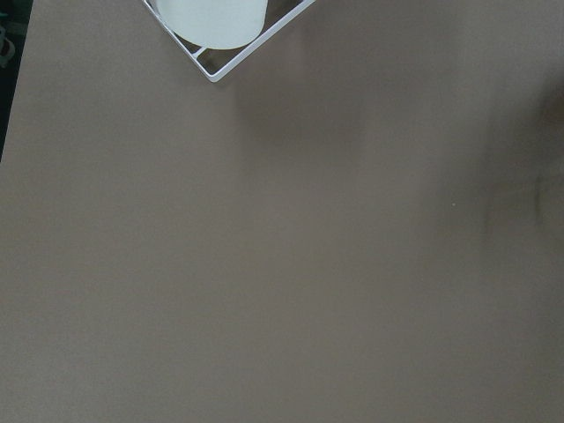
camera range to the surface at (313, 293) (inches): 14.7
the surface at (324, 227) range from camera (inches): 14.9
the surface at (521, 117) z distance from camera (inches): 15.2
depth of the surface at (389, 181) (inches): 15.0
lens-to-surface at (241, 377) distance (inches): 14.5
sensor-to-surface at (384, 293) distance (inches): 14.8
